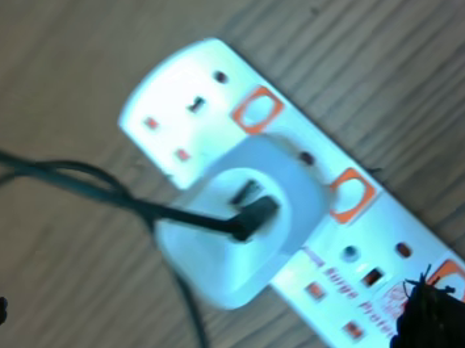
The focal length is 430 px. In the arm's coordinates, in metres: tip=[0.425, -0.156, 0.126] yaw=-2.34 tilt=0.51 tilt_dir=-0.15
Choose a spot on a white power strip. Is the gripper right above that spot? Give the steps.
White power strip: at (205, 103)
Spot straight below the gripper: (257, 238)
Offset right in the picture ~ -0.031 m
Offset up in the picture ~ 0.055 m
Picture right, in the arm's axes = (cos(yaw), sin(yaw)) = (cos(-2.34), sin(-2.34)) = (-0.696, -0.718)
Picture up, in the arm's axes = (-sin(yaw), cos(yaw)) = (0.718, -0.696)
Move = offset right * picture right + offset up * picture up = -0.031 * (-0.696, -0.718) + 0.055 * (0.718, -0.696) = (0.061, -0.016) m
Target = tip + move = (0.425, -0.156) + (0.061, -0.016) = (0.486, -0.172) m
Distance to move = sqrt(0.061**2 + (-0.016)**2) = 0.063 m
Lined up (within 0.02 m)? 0.063 >= 0.02, so no
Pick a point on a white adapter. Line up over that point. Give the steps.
White adapter: at (227, 267)
Spot straight below the gripper: (257, 238)
Offset right in the picture ~ -0.012 m
Offset up in the picture ~ -0.013 m
Picture right, in the arm's axes = (cos(yaw), sin(yaw)) = (cos(-2.34), sin(-2.34)) = (-0.696, -0.718)
Picture up, in the arm's axes = (-sin(yaw), cos(yaw)) = (0.718, -0.696)
Move = offset right * picture right + offset up * picture up = -0.012 * (-0.696, -0.718) + (-0.013) * (0.718, -0.696) = (-0.001, 0.018) m
Target = tip + move = (0.425, -0.156) + (-0.001, 0.018) = (0.424, -0.138) m
Distance to move = sqrt((-0.001)**2 + 0.018**2) = 0.018 m
Lined up to begin with (within 0.02 m)? 0.018 < 0.02, so yes
